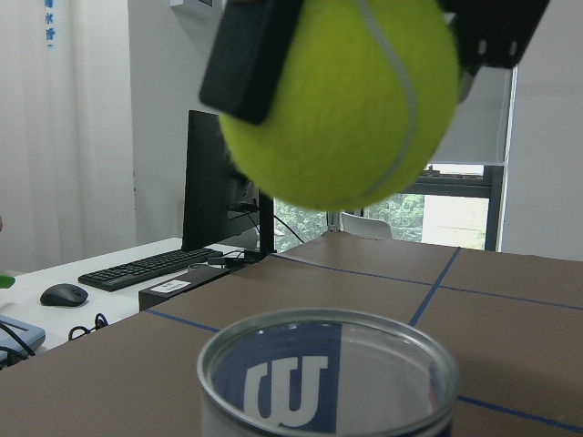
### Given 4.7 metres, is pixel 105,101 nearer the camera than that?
Yes

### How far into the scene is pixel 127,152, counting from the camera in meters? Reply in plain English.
Around 2.20 metres.

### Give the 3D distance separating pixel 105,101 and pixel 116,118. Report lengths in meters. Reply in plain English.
I'd say 0.11 metres.

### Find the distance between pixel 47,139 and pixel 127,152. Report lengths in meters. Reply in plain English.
My estimate is 0.49 metres.

